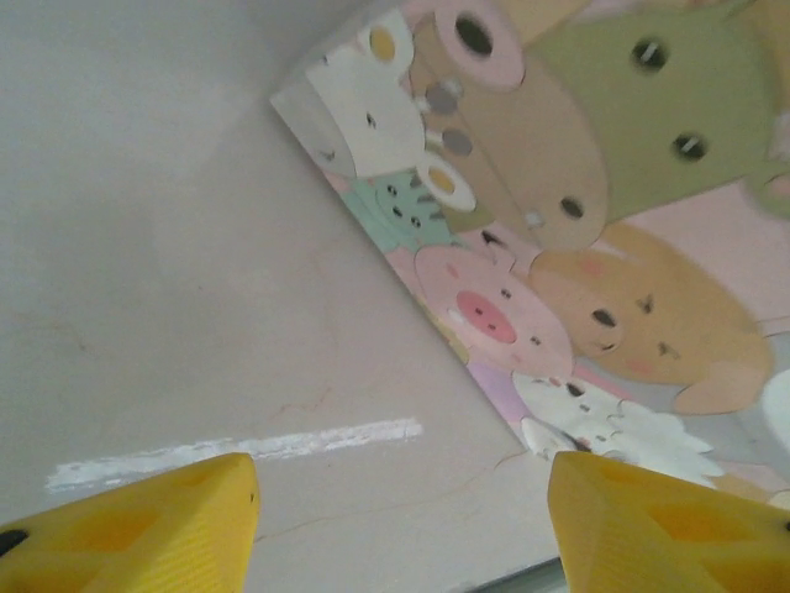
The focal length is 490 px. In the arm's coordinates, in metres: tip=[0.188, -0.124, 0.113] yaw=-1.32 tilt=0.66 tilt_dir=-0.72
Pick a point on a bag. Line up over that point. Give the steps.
Bag: pixel (554, 247)
Going straight down, the gripper lands at: (260, 374)
Gap right in the picture ≈ 0.055 m
Gap up in the picture ≈ 0.044 m
Picture right, in the arm's axes = (cos(yaw), sin(yaw)) = (cos(-1.32), sin(-1.32)) = (0.248, -0.969)
Picture up, in the arm's axes = (-sin(yaw), cos(yaw)) = (0.969, 0.248)
Move = gap right * picture right + gap up * picture up = 0.055 * (0.248, -0.969) + 0.044 * (0.969, 0.248) = (0.056, -0.042) m
Target = tip + move = (0.188, -0.124) + (0.056, -0.042) = (0.244, -0.166) m
Length of the move = sqrt(0.056^2 + (-0.042)^2) = 0.070 m
Lined up already (within 0.02 m)? 0.070 >= 0.02, so no
